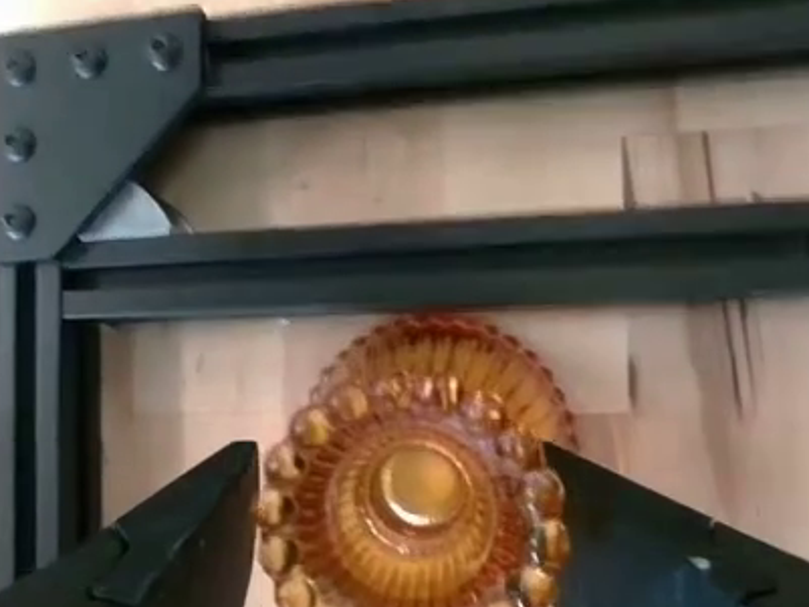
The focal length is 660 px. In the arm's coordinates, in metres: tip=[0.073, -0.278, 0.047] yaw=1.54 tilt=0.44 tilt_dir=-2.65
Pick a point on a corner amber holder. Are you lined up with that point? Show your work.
Corner amber holder: at (412, 493)
Going straight down, the gripper lands at: (402, 464)
Gap right in the picture ≈ 0.003 m
Gap up in the picture ≈ -0.002 m
Picture right, in the arm's axes = (cos(yaw), sin(yaw)) = (cos(1.54), sin(1.54)) = (0.031, 1.000)
Picture up, in the arm's axes = (-sin(yaw), cos(yaw)) = (-1.000, 0.031)
Move = gap right · picture right + gap up · picture up = 0.003 · (0.031, 1.000) + (-0.002) · (-1.000, 0.031) = (0.002, 0.003) m
New position = tip + move = (0.073, -0.278) + (0.002, 0.003) = (0.075, -0.275) m
Distance to move = √(0.002² + 0.003²) = 0.004 m
Lined up (within 0.02 m)? 0.004 < 0.02, so yes
